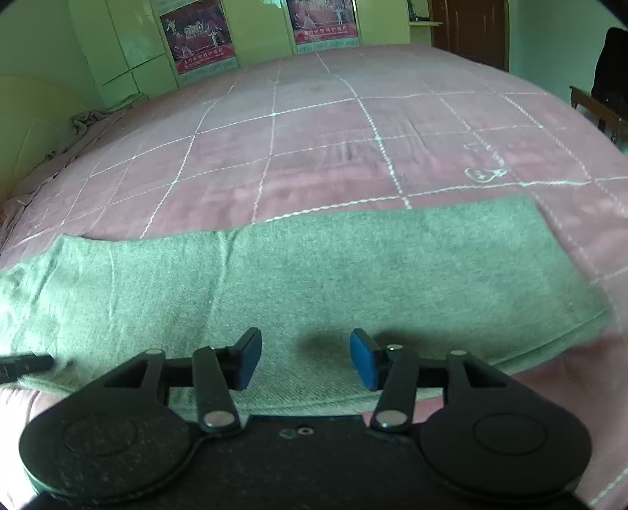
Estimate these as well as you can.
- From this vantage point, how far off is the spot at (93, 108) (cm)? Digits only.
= 131.6
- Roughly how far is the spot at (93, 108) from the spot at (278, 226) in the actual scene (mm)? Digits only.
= 2012
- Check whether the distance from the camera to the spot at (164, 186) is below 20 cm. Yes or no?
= no
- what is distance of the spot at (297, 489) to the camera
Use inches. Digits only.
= 1.5
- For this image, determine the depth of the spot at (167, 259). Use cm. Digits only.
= 26.5
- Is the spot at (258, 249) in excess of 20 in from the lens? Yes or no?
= no
